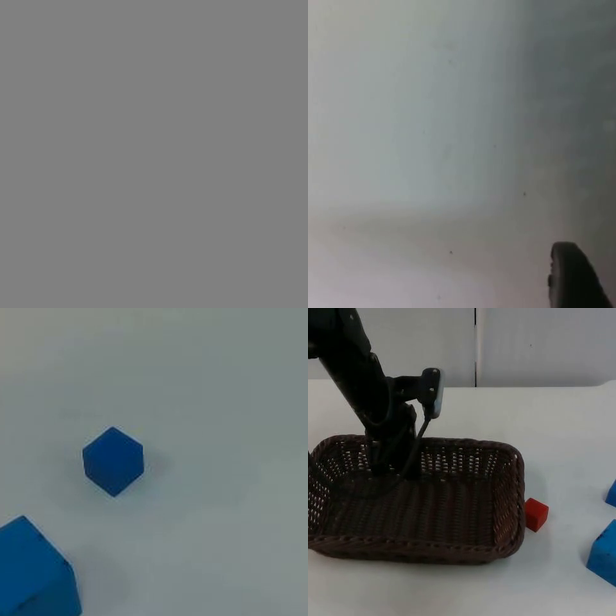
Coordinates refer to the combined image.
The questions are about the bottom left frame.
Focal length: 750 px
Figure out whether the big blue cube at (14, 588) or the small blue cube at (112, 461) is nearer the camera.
big blue cube
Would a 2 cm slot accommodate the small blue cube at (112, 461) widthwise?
no
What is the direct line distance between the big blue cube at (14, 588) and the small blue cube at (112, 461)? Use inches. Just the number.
4.7
